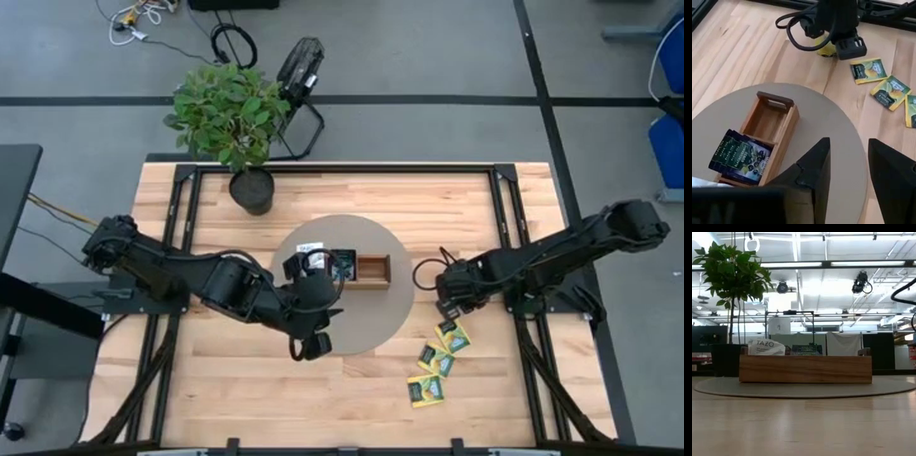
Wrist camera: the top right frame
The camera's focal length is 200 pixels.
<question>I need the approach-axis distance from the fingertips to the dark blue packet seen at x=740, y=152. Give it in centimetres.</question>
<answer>approximately 18.9 cm</answer>
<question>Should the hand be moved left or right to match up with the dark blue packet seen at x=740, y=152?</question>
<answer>left</answer>
